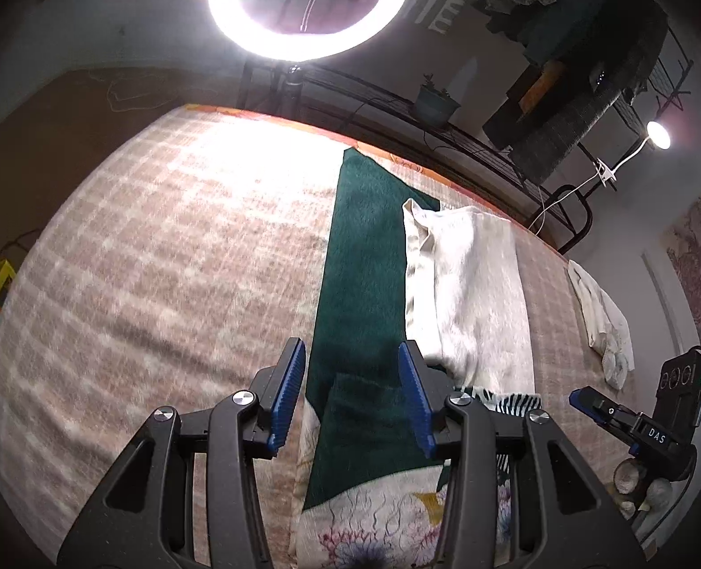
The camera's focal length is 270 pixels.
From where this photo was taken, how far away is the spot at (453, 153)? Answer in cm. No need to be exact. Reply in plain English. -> The distance between the lens and the spot at (453, 153) is 117 cm.
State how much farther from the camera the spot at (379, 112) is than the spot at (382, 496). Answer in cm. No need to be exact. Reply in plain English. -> From the camera, the spot at (379, 112) is more distant than the spot at (382, 496) by 93 cm.
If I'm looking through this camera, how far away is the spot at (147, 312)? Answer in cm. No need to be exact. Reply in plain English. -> The spot at (147, 312) lies at roughly 16 cm from the camera.
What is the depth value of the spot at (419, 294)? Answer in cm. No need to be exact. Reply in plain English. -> The z-distance from the camera to the spot at (419, 294) is 24 cm.
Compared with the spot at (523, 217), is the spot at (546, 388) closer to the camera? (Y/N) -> Y
